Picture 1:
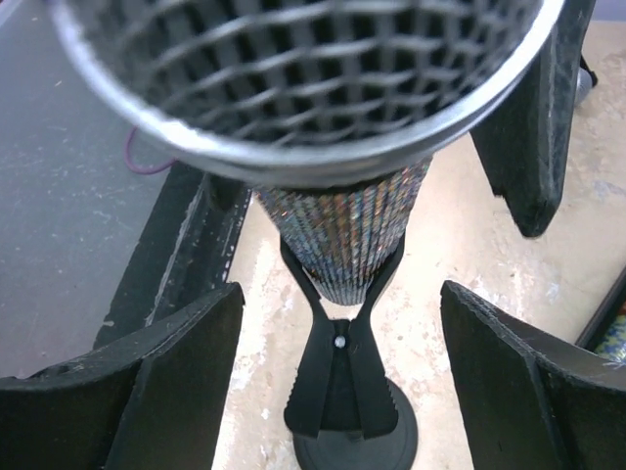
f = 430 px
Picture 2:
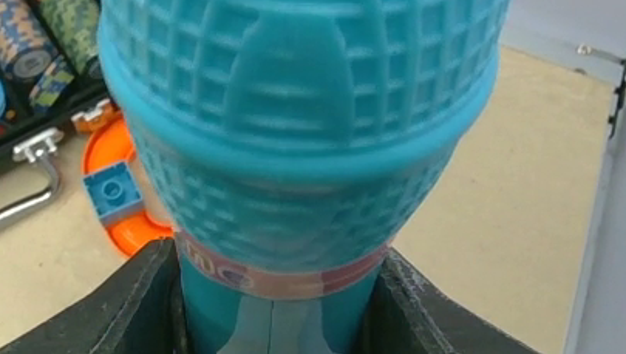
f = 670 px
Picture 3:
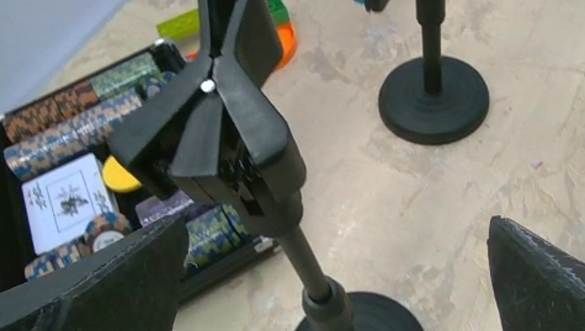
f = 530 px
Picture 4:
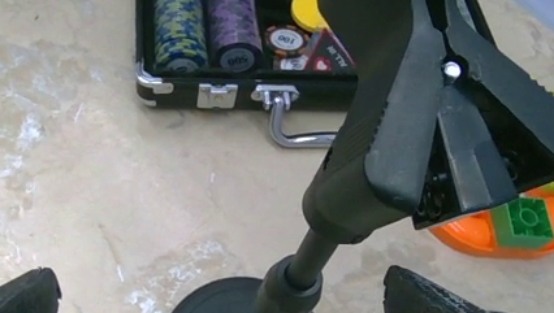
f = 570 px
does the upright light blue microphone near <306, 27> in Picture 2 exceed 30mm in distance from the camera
yep
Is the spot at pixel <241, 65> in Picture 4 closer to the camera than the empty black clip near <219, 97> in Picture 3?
nope
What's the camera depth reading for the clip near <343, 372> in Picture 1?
136mm
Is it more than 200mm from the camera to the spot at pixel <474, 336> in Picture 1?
nope
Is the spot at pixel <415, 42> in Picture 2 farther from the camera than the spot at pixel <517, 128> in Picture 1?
nope
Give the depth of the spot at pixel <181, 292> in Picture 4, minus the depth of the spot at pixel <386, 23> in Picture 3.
-244mm
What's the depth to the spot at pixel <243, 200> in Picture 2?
80mm
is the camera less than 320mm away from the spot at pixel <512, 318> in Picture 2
nope
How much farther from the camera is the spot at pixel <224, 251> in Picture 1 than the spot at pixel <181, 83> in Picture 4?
73mm
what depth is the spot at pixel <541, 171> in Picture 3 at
448mm
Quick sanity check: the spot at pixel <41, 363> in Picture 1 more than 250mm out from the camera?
yep
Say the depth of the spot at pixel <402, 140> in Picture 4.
110mm
